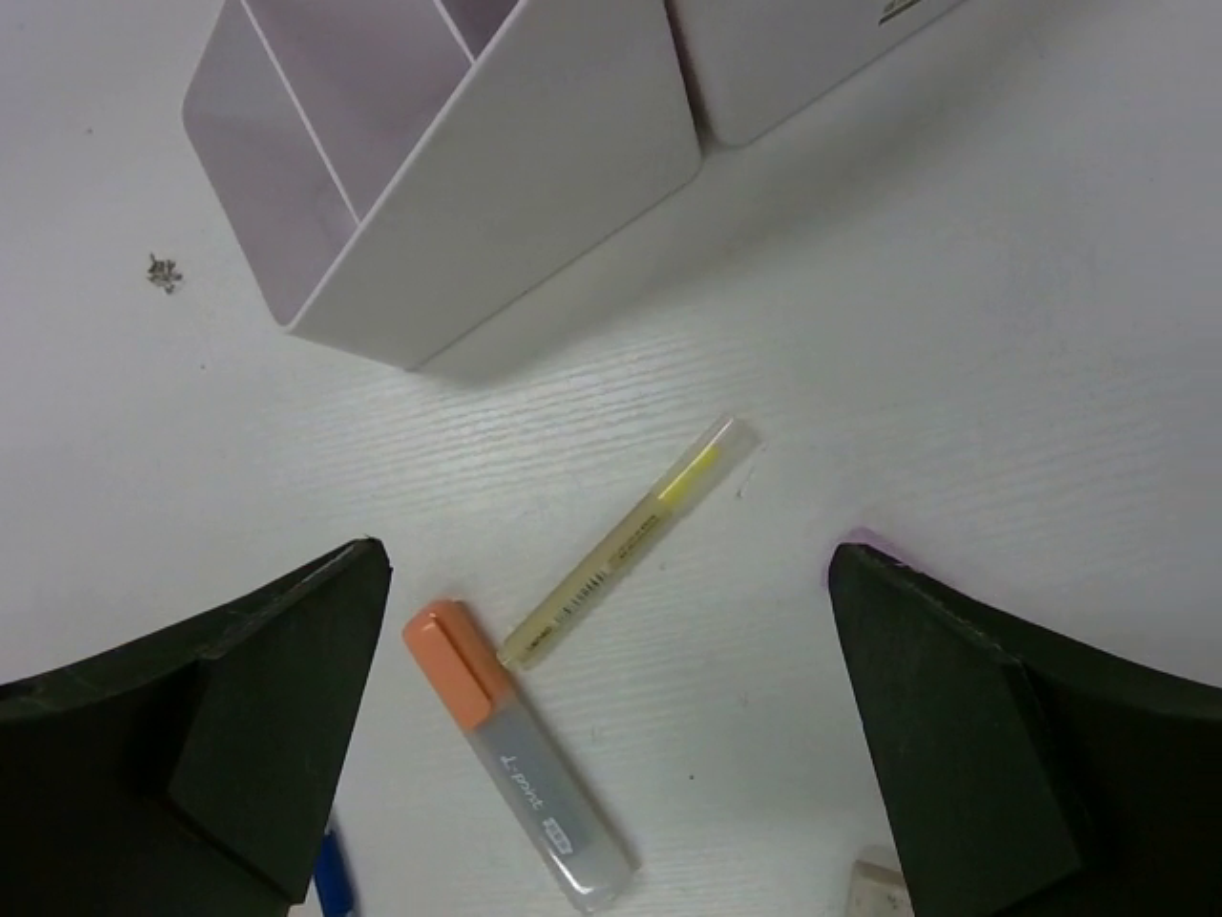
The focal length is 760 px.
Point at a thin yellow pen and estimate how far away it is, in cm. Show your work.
Location: (623, 545)
Endpoints: (503, 664), (748, 422)
Size in the image = √((748 − 503)² + (664 − 422)²) = 344 px
Real size ≈ 12.1 cm
Depth = focal length × real size / size in the image = 760 × 12.1 / 344 = 26.7 cm
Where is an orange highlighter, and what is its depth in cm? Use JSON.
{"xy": [516, 753], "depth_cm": 25.8}
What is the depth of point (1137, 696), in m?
0.072
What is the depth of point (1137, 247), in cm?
23.0
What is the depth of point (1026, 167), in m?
0.241
